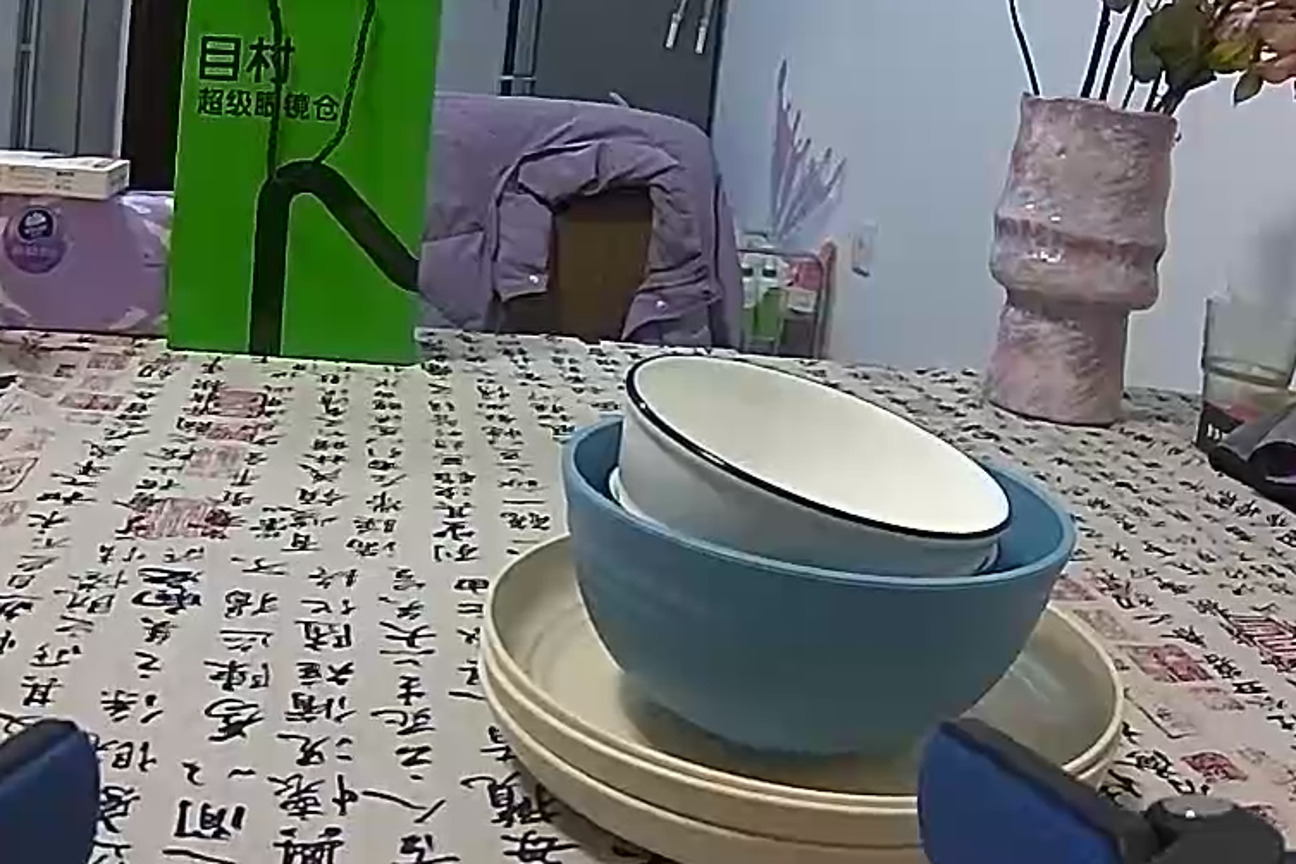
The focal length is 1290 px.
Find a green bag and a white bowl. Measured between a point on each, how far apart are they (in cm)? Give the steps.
Green bag: at (303, 135), depth ≈ 83.7 cm
White bowl: at (847, 453), depth ≈ 37.7 cm
Gap across the image ≈ 30.9 cm
Depth gap = 83.7 - 37.7 = 46.0 cm
Total distance = sqrt(gap across the image^2 + depth gap^2) = sqrt(30.9^2 + 46.0^2) = 55.4 cm
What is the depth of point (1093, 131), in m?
0.845
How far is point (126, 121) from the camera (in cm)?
489.9
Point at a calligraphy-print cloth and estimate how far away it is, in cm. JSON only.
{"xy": [226, 561], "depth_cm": 50.3}
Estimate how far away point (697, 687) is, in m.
0.321
